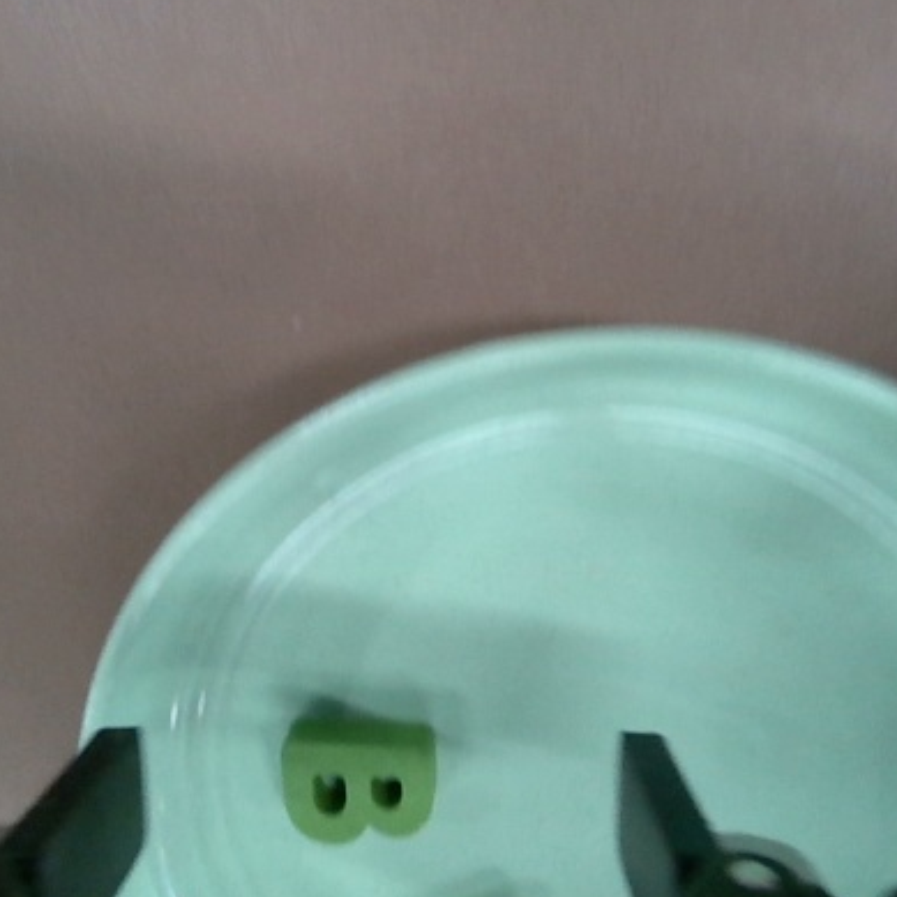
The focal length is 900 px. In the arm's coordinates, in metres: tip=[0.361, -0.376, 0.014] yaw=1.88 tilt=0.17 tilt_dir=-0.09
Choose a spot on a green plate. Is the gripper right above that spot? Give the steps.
Green plate: at (545, 545)
Spot straight below the gripper: (388, 748)
Gap right in the image: about 0.031 m
Gap up in the image: about 0.041 m
Image right, in the arm's axes = (cos(yaw), sin(yaw)) = (cos(1.88), sin(1.88)) = (-0.304, 0.953)
Image up, in the arm's axes = (-sin(yaw), cos(yaw)) = (-0.953, -0.304)
Move = gap right * image right + gap up * image up = 0.031 * (-0.304, 0.953) + 0.041 * (-0.953, -0.304) = (-0.048, 0.017) m
New position = tip + move = (0.361, -0.376) + (-0.048, 0.017) = (0.313, -0.359) m
Distance to move = sqrt((-0.048)^2 + 0.017^2) = 0.051 m
Lined up (within 0.02 m)? 0.051 >= 0.02, so no
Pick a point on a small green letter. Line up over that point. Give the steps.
Small green letter: at (360, 775)
Spot straight below the gripper: (388, 748)
Gap right in the image: about -0.006 m
Gap up in the image: about -0.006 m
Image right, in the arm's axes = (cos(yaw), sin(yaw)) = (cos(1.88), sin(1.88)) = (-0.304, 0.953)
Image up, in the arm's axes = (-sin(yaw), cos(yaw)) = (-0.953, -0.304)
Move = gap right * image right + gap up * image up = -0.006 * (-0.304, 0.953) + (-0.006) * (-0.953, -0.304) = (0.008, -0.004) m
New position = tip + move = (0.361, -0.376) + (0.008, -0.004) = (0.369, -0.380) m
Distance to move = sqrt(0.008^2 + (-0.004)^2) = 0.009 m
Lined up to begin with (within 0.02 m)? 0.009 < 0.02, so yes
